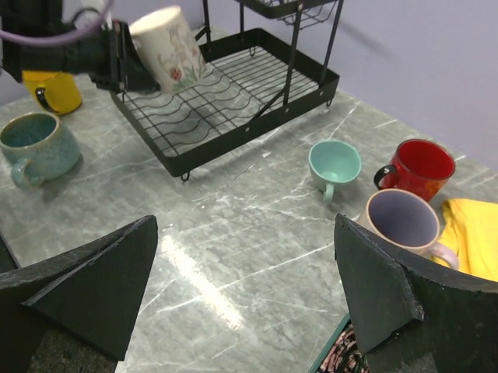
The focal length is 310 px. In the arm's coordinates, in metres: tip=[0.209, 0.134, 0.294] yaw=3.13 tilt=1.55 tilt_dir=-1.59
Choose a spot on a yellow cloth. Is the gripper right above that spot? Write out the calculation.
Yellow cloth: at (471, 232)
Going straight down, the gripper lands at: (251, 348)
Gap right in the picture ≈ 0.324 m
Gap up in the picture ≈ 0.149 m
Picture right, in the arm's axes = (cos(yaw), sin(yaw)) = (cos(3.13), sin(3.13)) = (-1.000, 0.012)
Picture up, in the arm's axes = (-sin(yaw), cos(yaw)) = (-0.012, -1.000)
Move = gap right × picture right + gap up × picture up = 0.324 × (-1.000, 0.012) + 0.149 × (-0.012, -1.000) = (-0.326, -0.145) m
New position = tip + move = (0.209, 0.134) + (-0.326, -0.145) = (-0.117, -0.011) m
Distance to move = √((-0.326)² + (-0.145)²) = 0.357 m
Lined up (within 0.02 m)? 0.357 ≥ 0.02, so no
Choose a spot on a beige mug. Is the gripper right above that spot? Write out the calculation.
Beige mug: at (168, 50)
Going straight down, the gripper lands at: (251, 348)
Gap right in the picture ≈ -0.137 m
Gap up in the picture ≈ 0.397 m
Picture right, in the arm's axes = (cos(yaw), sin(yaw)) = (cos(3.13), sin(3.13)) = (-1.000, 0.012)
Picture up, in the arm's axes = (-sin(yaw), cos(yaw)) = (-0.012, -1.000)
Move = gap right × picture right + gap up × picture up = -0.137 × (-1.000, 0.012) + 0.397 × (-0.012, -1.000) = (0.132, -0.399) m
New position = tip + move = (0.209, 0.134) + (0.132, -0.399) = (0.341, -0.265) m
Distance to move = √(0.132² + (-0.399)²) = 0.420 m
Lined up (within 0.02 m)? 0.420 ≥ 0.02, so no
